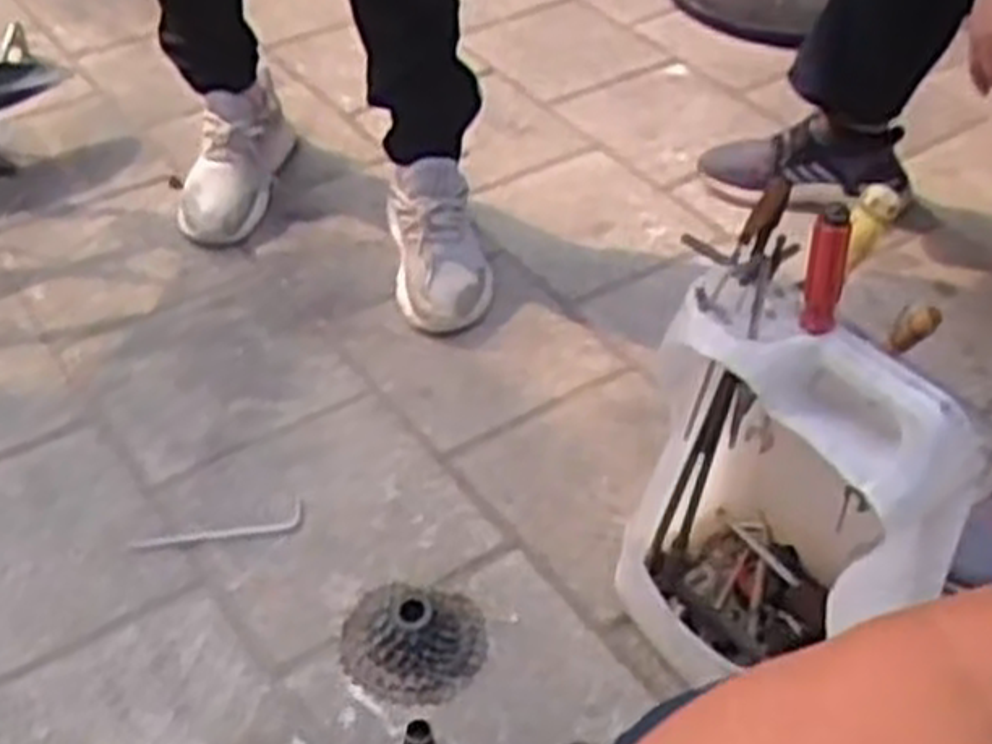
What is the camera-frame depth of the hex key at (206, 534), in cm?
108.5
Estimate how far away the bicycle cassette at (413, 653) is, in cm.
98.8
